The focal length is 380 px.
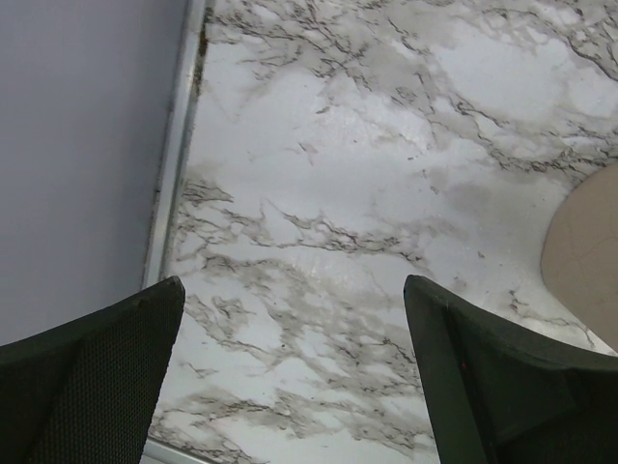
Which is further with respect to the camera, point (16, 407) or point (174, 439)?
point (174, 439)

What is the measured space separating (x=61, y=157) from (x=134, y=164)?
6.7 cm

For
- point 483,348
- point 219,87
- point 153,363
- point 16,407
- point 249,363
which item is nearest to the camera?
point 16,407

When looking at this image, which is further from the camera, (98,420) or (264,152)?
(264,152)

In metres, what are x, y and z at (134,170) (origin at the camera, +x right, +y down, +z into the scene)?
(-0.129, -0.048, 0.272)

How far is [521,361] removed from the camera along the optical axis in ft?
0.229

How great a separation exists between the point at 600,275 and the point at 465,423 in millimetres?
133

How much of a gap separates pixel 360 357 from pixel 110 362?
8.48 inches

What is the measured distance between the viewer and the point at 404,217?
25.6 centimetres

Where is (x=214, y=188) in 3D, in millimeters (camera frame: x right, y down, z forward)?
(-72, -35, 278)

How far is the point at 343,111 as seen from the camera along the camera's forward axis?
250 millimetres

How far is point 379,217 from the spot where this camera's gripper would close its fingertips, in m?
0.127

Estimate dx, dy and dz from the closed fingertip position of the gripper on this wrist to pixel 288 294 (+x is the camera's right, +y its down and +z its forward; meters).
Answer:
(-0.011, 0.024, 0.134)

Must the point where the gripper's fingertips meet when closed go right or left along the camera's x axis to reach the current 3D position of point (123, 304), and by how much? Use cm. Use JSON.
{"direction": "left", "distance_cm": 4.8}

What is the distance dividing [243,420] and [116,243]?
176 millimetres

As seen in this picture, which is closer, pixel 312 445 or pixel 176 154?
pixel 176 154

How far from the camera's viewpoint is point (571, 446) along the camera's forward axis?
61 mm

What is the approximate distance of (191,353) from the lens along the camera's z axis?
1.015ft

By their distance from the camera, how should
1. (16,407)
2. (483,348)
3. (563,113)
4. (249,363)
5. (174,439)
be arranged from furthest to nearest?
(174,439) > (249,363) > (563,113) > (483,348) > (16,407)

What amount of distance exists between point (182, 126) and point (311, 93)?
0.100 metres

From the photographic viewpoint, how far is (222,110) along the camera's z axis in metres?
0.265

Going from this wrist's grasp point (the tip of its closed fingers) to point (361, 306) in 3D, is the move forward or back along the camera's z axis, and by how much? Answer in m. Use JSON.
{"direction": "forward", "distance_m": 0.125}

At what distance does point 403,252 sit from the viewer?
0.856 feet

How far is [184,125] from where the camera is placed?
276 millimetres

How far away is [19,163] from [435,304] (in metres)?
0.199

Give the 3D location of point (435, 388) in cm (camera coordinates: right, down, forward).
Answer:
(3.8, 4.6, 11.5)

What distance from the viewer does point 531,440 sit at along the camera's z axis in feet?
0.226
